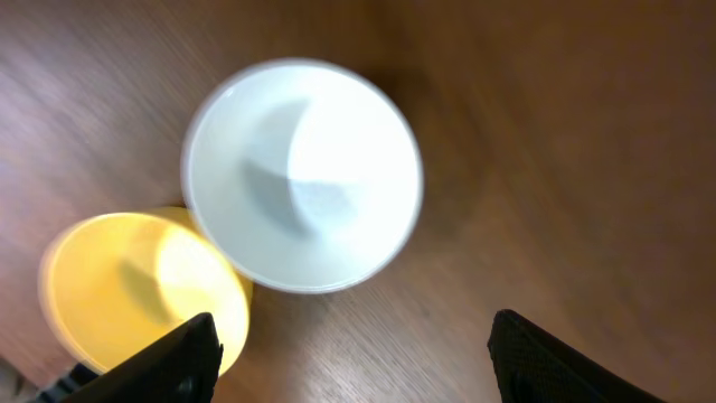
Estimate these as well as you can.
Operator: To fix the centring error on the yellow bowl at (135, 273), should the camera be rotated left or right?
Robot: left
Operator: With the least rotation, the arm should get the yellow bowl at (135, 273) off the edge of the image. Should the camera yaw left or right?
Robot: right
